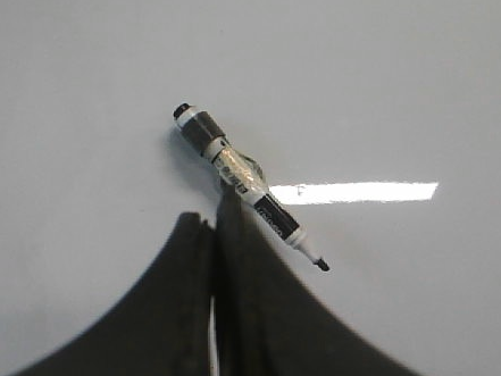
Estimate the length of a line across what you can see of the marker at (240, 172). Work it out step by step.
Actual size: about 13.6 cm
Edge pixels: (178, 107), (328, 264)
Size in the image = sqrt((328 - 178)^2 + (264 - 107)^2) = 217 px
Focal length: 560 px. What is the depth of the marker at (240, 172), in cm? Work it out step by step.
Distance from the camera = focal length * actual size / size in the image = 560 * 13.6 / 217 = 35.1 cm
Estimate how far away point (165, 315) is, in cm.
7.9
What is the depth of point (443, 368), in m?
0.35
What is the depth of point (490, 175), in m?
0.37
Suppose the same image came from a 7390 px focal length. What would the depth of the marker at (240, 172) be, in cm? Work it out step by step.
Distance from the camera = focal length * actual size / size in the image = 7390 * 13.6 / 217 = 463.2 cm
